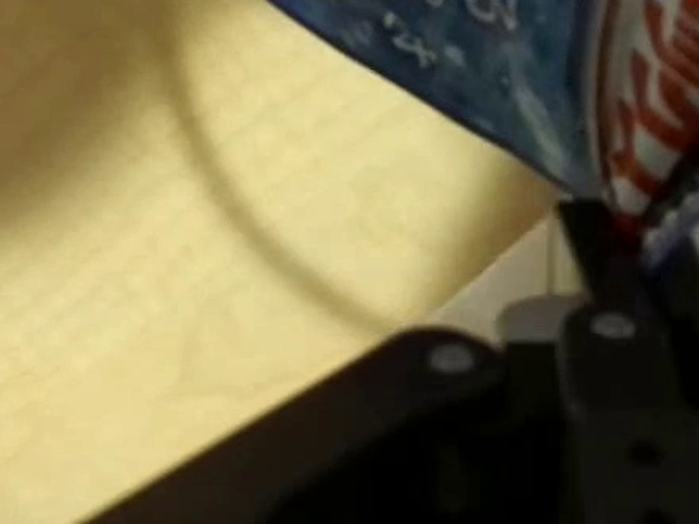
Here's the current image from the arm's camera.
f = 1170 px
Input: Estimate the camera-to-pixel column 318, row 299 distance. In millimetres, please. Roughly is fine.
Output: Looks like 306 mm.
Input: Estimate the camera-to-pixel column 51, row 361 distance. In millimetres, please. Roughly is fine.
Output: Looks like 339 mm.
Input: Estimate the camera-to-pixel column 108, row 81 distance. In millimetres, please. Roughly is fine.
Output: Looks like 289 mm.
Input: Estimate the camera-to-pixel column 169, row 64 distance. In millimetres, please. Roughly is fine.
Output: Looks like 282 mm.
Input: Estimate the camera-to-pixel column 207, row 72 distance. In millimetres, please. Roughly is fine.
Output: Looks like 281 mm.
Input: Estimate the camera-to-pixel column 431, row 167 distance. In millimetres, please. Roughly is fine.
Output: Looks like 279 mm.
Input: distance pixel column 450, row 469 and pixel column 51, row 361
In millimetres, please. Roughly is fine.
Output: It comes to 238 mm.
